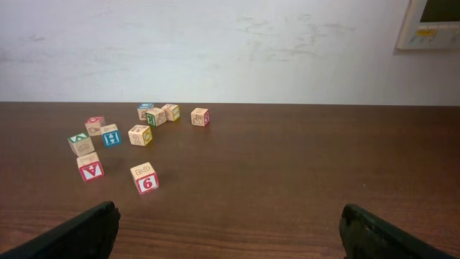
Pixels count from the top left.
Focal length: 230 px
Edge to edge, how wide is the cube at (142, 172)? 1.2 in
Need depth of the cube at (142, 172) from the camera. 13.3 in
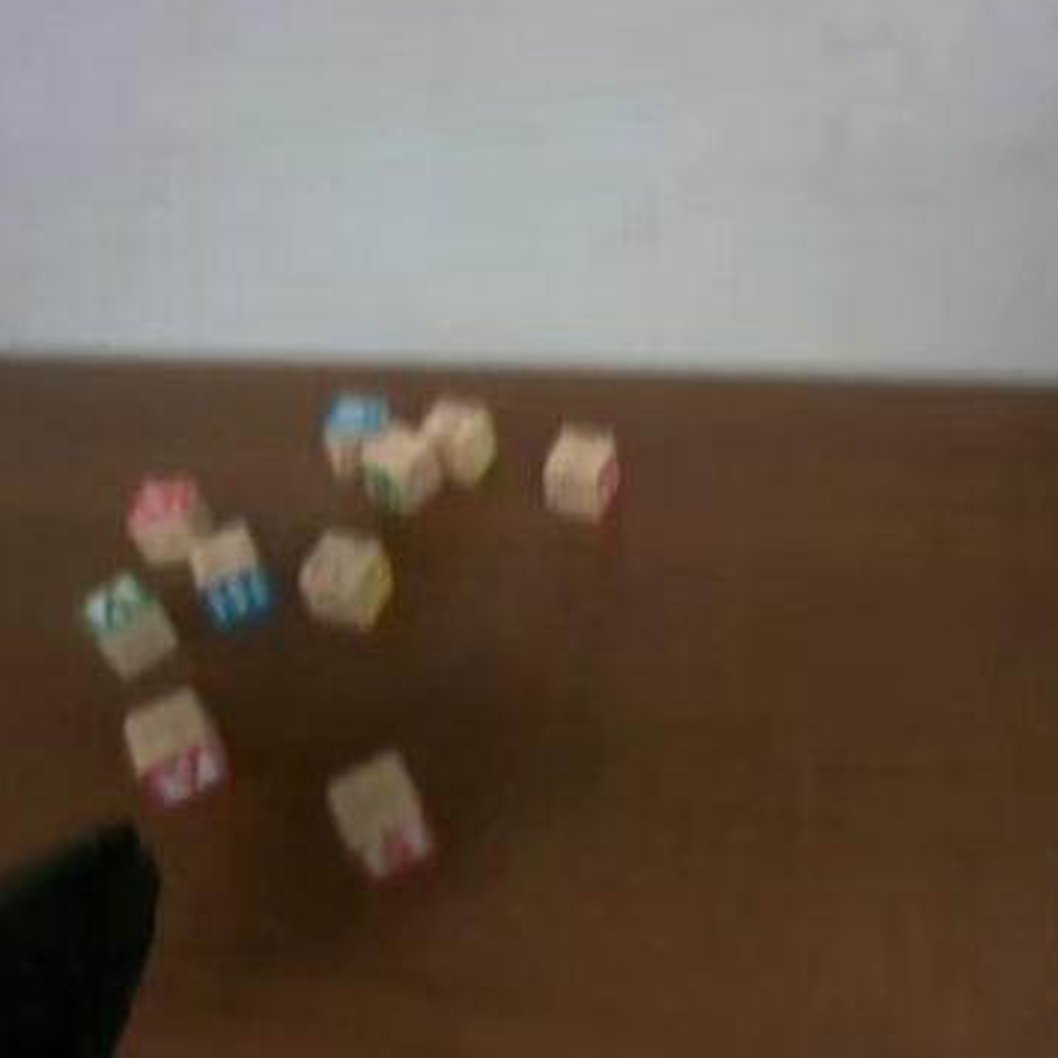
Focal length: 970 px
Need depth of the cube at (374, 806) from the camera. 14.7 in
